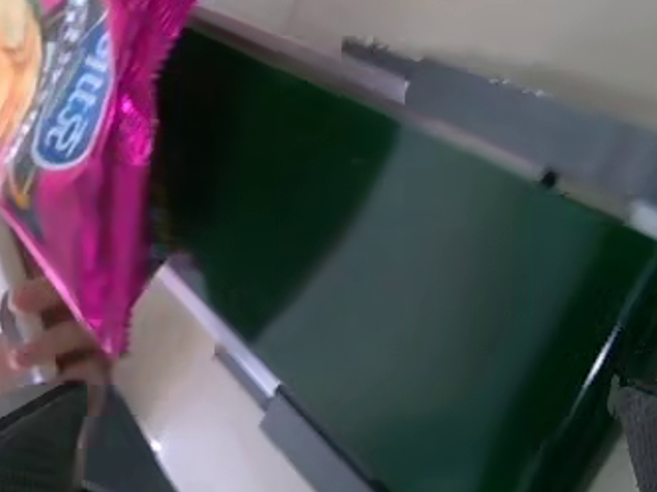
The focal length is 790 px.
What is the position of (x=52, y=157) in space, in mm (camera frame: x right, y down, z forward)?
(-73, -23, 204)

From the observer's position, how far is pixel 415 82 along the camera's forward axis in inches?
6.89

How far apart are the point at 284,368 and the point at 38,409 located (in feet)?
0.41

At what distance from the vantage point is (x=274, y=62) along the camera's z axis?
0.718 feet

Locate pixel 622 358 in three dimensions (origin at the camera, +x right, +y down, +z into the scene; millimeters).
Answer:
(49, 19, 131)

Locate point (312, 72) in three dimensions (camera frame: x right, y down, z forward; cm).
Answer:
(-0.4, -4.3, 20.0)

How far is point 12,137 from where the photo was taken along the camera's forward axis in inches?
9.06

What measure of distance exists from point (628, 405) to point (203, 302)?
159 mm

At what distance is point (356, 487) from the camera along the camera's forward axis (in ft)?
0.58

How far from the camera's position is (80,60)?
0.20m

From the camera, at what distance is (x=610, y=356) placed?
13.2 cm

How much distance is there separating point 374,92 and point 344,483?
0.300 feet

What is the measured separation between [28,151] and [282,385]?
0.317ft

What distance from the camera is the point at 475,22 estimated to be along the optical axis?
30.6cm

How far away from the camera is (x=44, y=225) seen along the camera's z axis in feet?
0.67

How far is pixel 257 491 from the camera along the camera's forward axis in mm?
364
